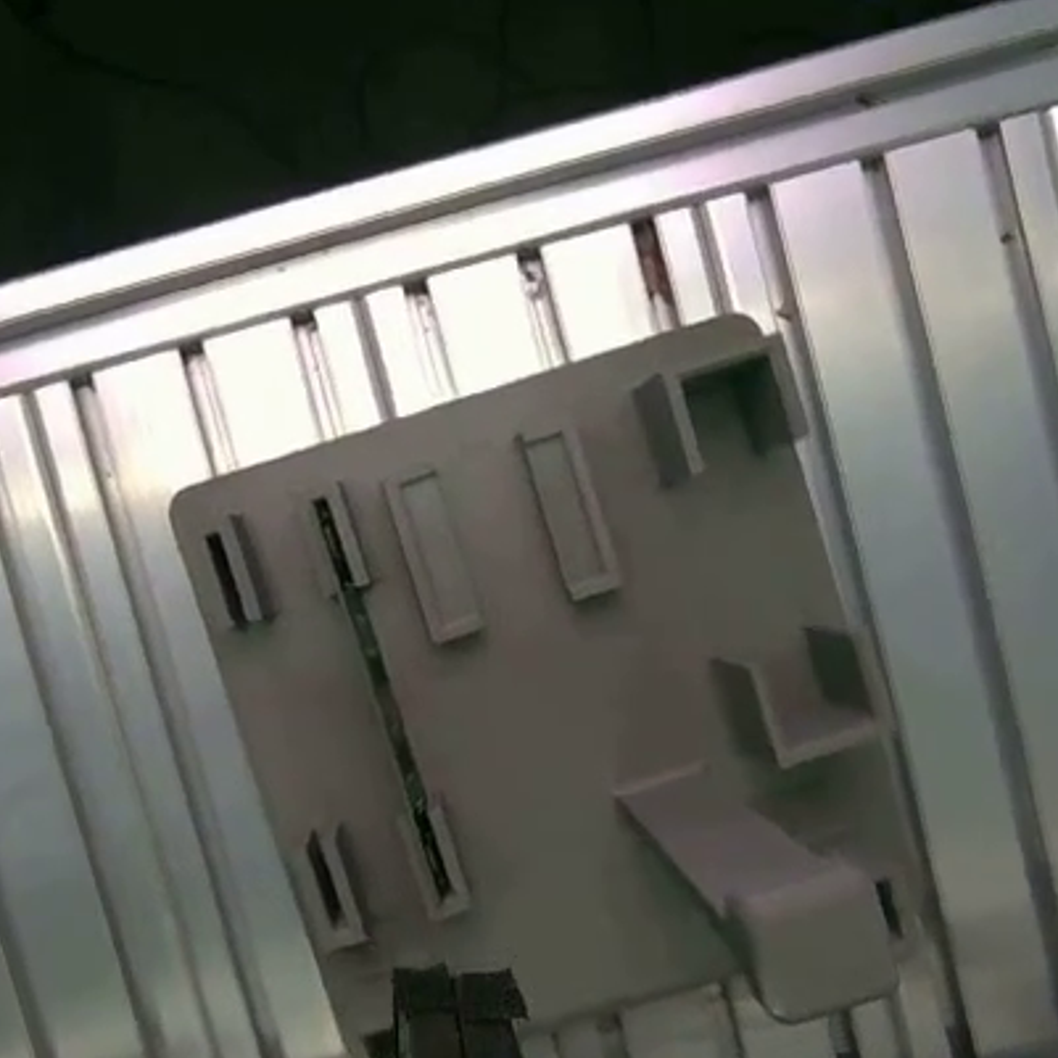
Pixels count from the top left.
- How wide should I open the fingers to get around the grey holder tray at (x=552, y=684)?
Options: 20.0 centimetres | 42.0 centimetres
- 20.0 centimetres
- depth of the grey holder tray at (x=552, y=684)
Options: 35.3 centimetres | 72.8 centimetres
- 35.3 centimetres
